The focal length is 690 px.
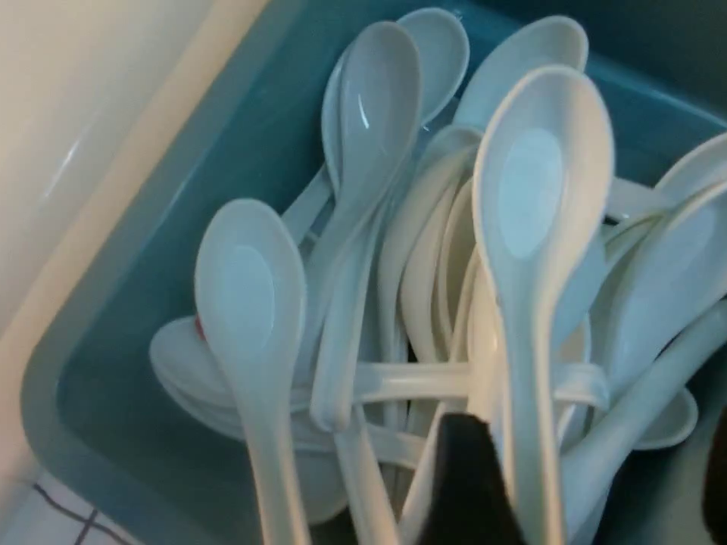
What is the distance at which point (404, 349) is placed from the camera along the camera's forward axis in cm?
25.3

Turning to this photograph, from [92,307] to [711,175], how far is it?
24.6 centimetres

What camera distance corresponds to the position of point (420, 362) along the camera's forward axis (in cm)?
24.8

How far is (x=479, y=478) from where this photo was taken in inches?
3.58

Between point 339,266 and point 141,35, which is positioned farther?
point 141,35

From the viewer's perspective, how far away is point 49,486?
0.985 feet

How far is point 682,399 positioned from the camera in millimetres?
253

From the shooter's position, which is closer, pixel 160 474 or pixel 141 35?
pixel 160 474

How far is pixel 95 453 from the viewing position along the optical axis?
216mm

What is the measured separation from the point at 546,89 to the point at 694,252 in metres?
0.079

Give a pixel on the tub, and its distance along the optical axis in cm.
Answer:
(137, 341), 25.1 cm

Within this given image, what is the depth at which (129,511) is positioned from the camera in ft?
0.694

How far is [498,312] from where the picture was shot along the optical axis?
0.213m

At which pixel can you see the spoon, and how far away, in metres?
(530,228), 0.213 metres

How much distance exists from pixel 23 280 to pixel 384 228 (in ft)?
0.502

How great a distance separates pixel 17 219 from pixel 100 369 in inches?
3.93

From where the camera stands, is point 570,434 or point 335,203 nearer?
point 570,434

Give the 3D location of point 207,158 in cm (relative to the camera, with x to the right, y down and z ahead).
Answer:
(-5.6, -4.1, 24.7)

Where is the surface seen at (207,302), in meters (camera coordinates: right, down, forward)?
(-0.054, 0.010, 0.239)
